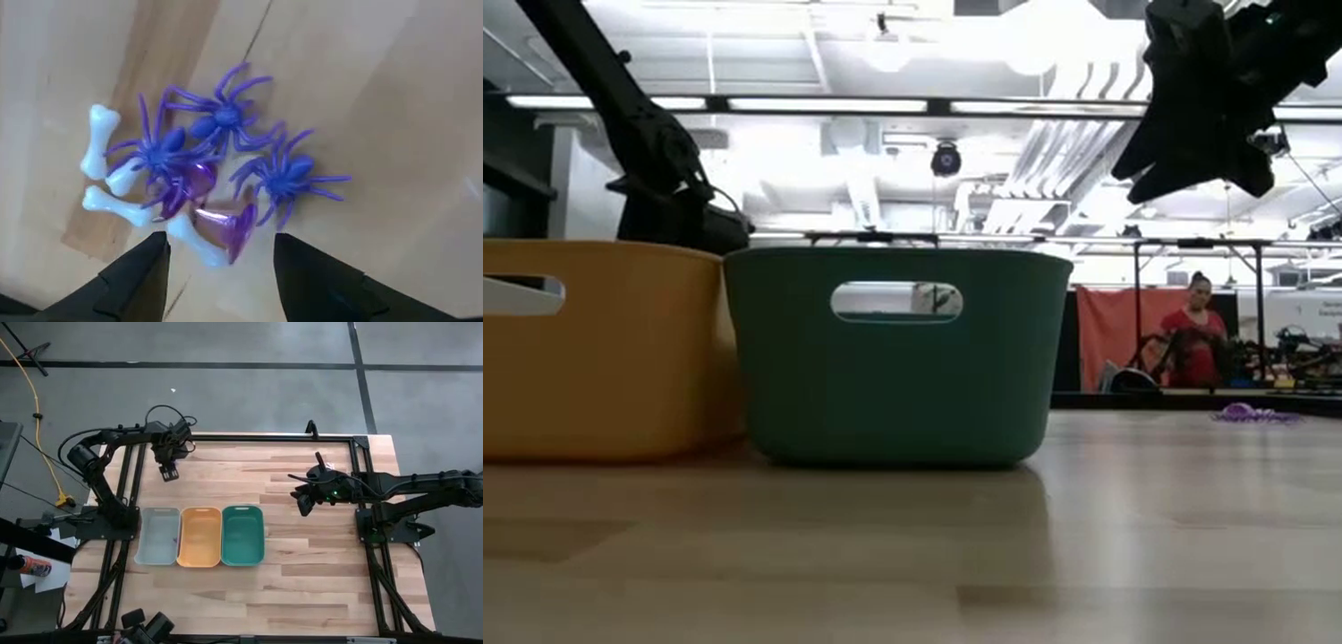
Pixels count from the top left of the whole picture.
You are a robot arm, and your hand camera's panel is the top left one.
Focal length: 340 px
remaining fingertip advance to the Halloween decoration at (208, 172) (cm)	0.6
